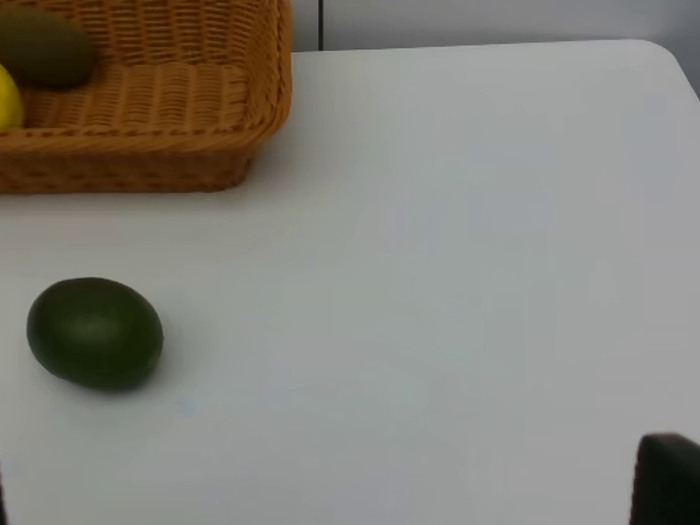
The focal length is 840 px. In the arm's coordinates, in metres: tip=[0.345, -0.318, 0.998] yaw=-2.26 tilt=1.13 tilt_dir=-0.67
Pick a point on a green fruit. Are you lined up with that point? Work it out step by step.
Green fruit: pixel (97, 335)
Going straight down, the gripper lands: below the image
Gap right in the image ≈ -0.101 m
Gap up in the image ≈ 0.204 m
Image right, in the arm's axes = (cos(yaw), sin(yaw)) = (cos(-2.26), sin(-2.26)) = (-0.636, -0.772)
Image up, in the arm's axes = (-sin(yaw), cos(yaw)) = (0.772, -0.636)
Move = gap right × image right + gap up × image up = -0.101 × (-0.636, -0.772) + 0.204 × (0.772, -0.636) = (0.222, -0.052) m
Target = tip + move = (0.345, -0.318) + (0.222, -0.052) = (0.567, -0.370) m
Distance to move = √(0.222² + (-0.052)²) = 0.228 m
Lined up (within 0.02 m)? 0.228 ≥ 0.02, so no
